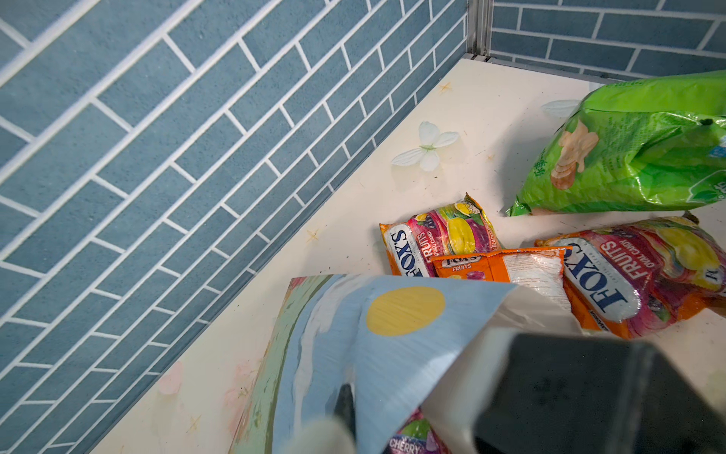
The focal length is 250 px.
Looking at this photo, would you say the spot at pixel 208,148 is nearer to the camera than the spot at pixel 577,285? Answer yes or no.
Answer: no
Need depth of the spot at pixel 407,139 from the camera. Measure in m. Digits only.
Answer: 0.484
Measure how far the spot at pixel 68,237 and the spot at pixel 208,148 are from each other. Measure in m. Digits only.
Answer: 0.181
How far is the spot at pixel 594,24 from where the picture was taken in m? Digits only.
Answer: 0.409
